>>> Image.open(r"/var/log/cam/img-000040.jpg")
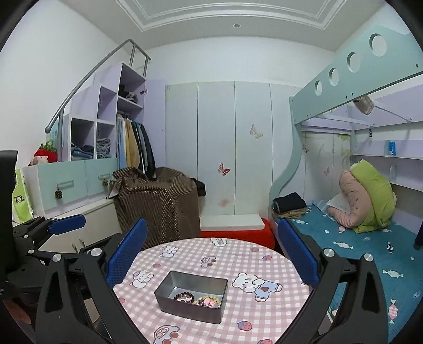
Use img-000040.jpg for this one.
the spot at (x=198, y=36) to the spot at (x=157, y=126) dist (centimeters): 130
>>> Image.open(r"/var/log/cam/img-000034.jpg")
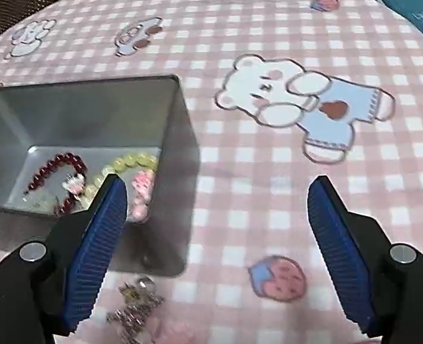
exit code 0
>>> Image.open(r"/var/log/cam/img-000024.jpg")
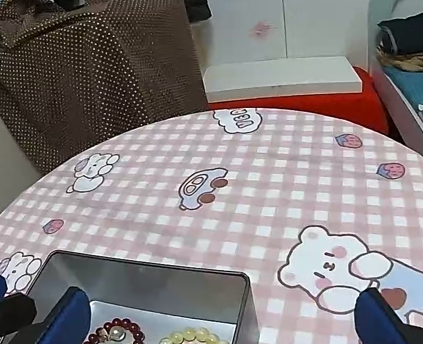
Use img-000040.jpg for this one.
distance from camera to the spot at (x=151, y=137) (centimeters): 163
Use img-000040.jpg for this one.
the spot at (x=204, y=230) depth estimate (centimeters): 144
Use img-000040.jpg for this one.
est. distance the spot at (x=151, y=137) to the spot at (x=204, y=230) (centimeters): 109
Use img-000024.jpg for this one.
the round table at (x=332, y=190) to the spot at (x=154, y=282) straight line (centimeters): 19
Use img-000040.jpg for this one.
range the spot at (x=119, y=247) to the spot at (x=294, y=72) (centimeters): 213
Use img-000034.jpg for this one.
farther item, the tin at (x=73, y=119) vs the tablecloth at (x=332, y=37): tablecloth
